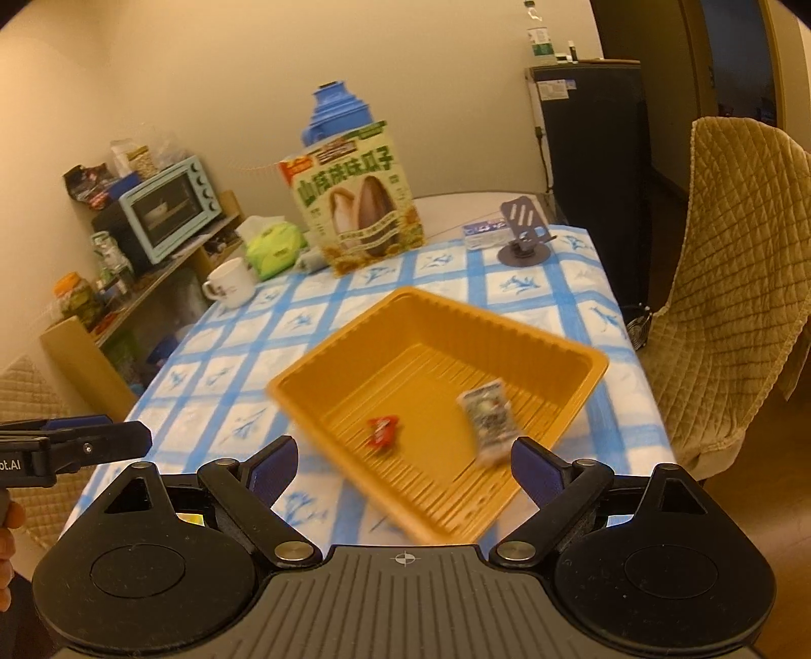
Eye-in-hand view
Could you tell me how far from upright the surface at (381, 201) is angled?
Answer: 2 deg
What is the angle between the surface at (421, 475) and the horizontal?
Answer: 1 deg
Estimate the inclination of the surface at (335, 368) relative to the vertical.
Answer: 15 deg
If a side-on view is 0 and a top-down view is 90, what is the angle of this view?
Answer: 35 deg
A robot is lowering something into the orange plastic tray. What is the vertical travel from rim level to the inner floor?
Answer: 6.4 cm
